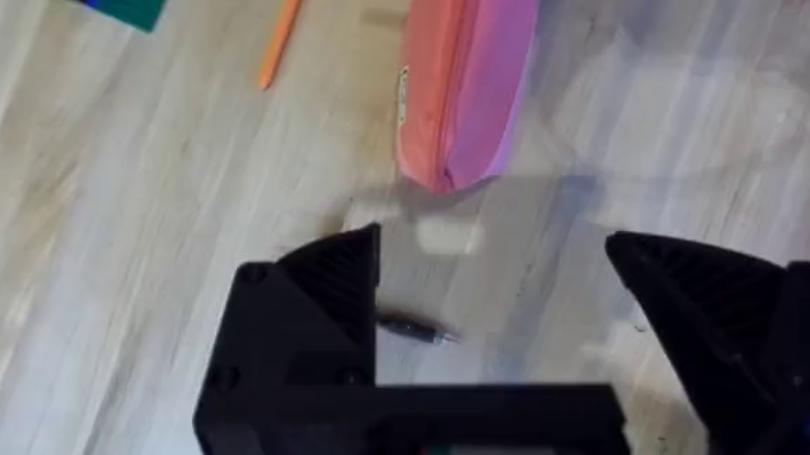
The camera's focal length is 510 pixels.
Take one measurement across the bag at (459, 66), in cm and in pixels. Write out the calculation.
Real size ≈ 8.4 cm
Edges: (401, 58), (524, 77)
Size in the image = √((524 − 401)² + (77 − 58)²) = 124 px
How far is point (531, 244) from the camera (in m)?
0.367
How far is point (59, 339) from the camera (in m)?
0.421
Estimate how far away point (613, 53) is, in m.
0.366
